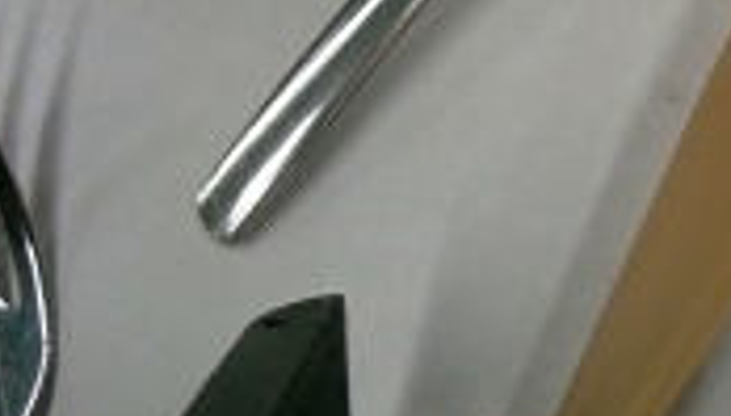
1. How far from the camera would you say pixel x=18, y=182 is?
14.1 cm from the camera.
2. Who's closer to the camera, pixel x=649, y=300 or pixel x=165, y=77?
It's pixel x=649, y=300.
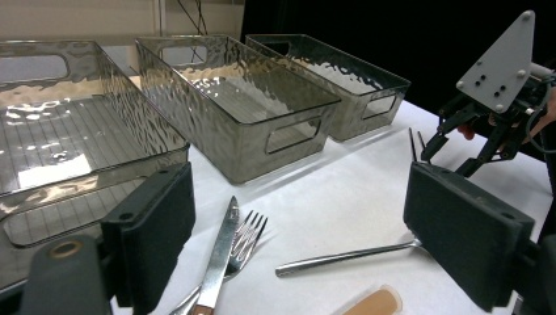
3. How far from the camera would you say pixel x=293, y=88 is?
40.1 cm from the camera.
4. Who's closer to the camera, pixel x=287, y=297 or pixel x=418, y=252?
It's pixel x=287, y=297.
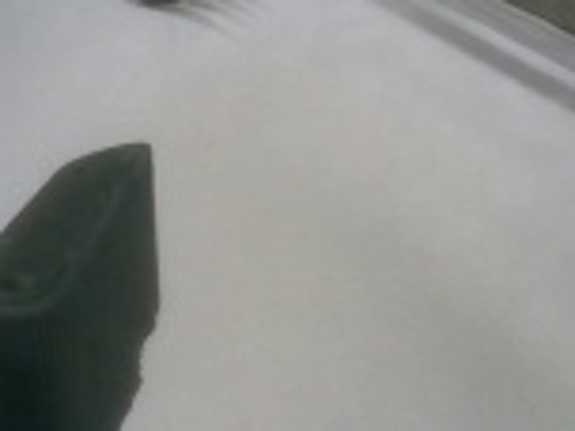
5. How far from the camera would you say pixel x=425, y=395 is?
19.4 cm from the camera.
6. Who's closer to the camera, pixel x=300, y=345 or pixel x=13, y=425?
It's pixel x=13, y=425.
